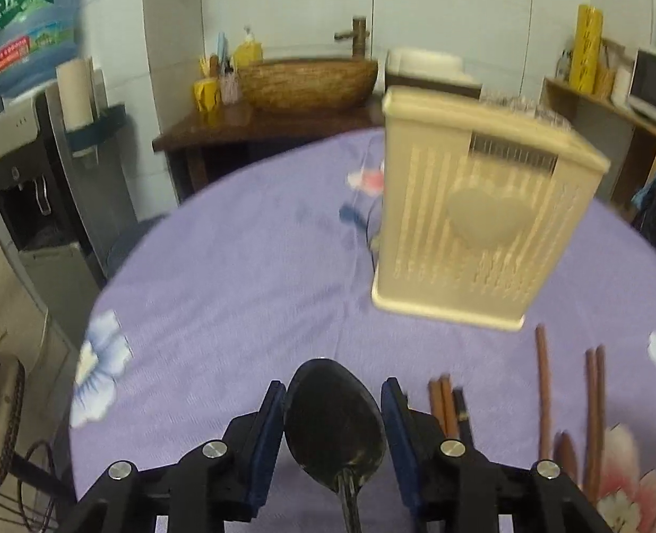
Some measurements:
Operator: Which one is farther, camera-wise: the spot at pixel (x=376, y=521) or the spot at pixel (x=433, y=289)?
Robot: spot at pixel (x=433, y=289)
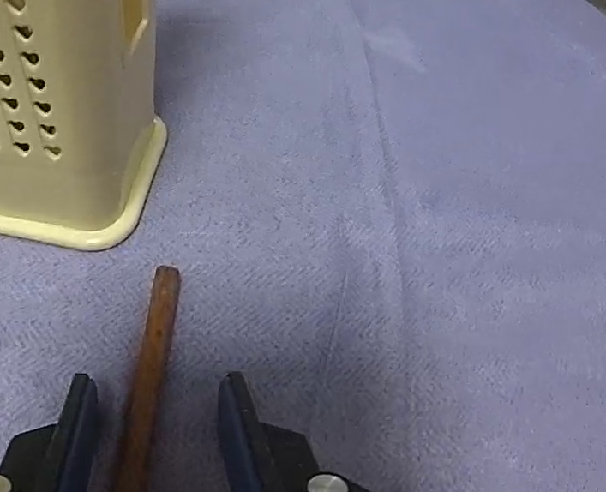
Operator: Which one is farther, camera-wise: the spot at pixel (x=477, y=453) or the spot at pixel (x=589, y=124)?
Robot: spot at pixel (x=589, y=124)
